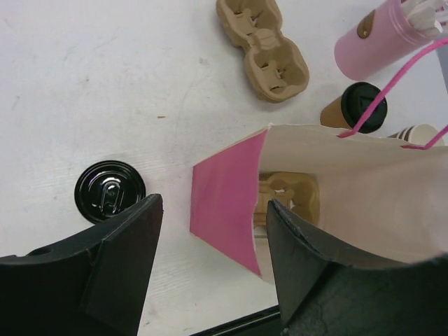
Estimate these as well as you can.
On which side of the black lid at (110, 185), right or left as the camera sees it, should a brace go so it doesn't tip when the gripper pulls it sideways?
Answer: right
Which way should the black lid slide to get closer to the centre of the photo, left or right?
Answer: right
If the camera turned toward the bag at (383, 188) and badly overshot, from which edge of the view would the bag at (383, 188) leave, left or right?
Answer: left
